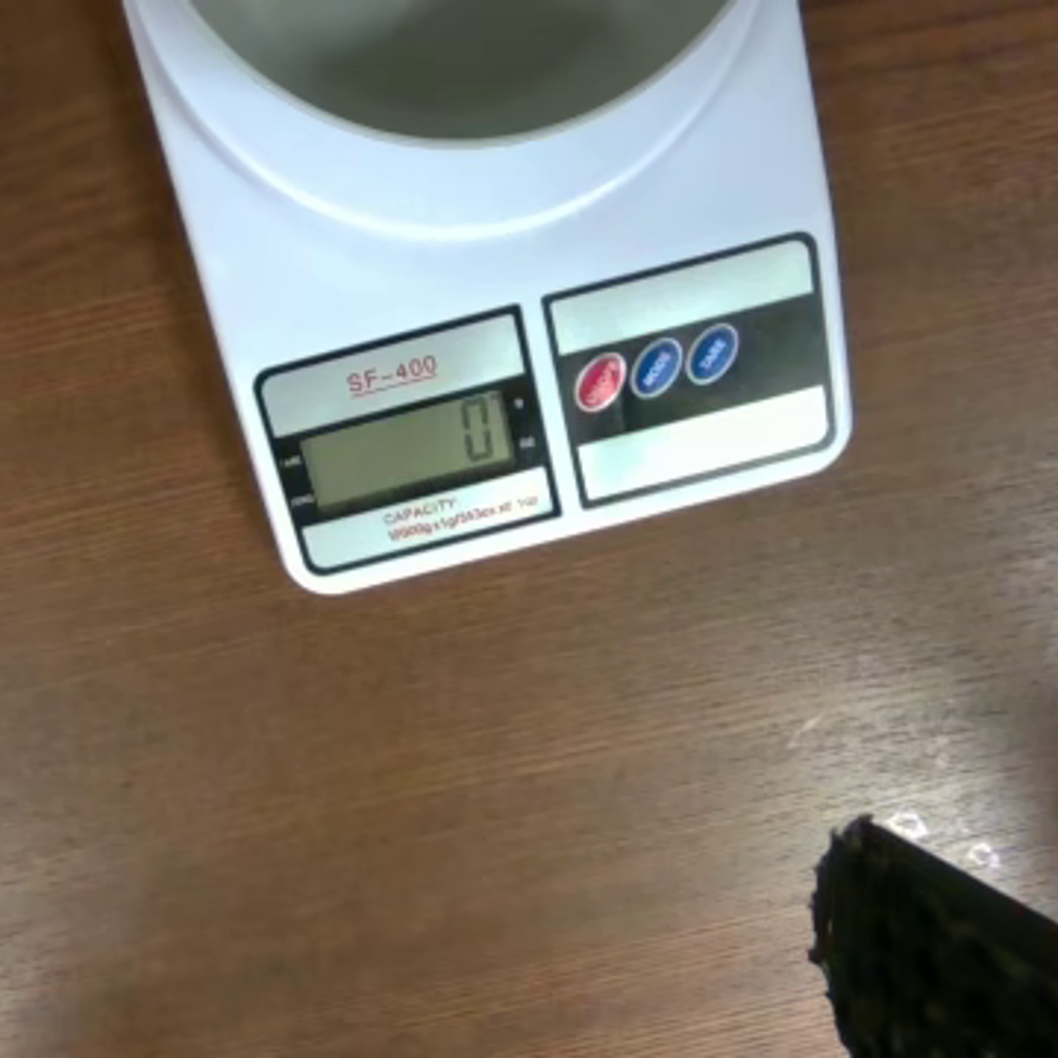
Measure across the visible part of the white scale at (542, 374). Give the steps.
Actual size ≈ 15.3 cm
Edge pixels: (206, 305), (822, 151)
Size in the image = √((822 - 206)² + (305 - 151)²) = 635 px
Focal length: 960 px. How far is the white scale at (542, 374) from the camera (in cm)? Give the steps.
Distance from the camera = focal length × actual size / size in the image = 960 × 15.3 / 635 = 23.1 cm
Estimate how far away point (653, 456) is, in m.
0.247
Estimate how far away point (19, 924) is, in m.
0.286
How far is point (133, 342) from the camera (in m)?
0.256
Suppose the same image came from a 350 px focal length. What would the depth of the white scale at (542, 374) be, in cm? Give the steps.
Distance from the camera = focal length × actual size / size in the image = 350 × 15.3 / 635 = 8.4 cm
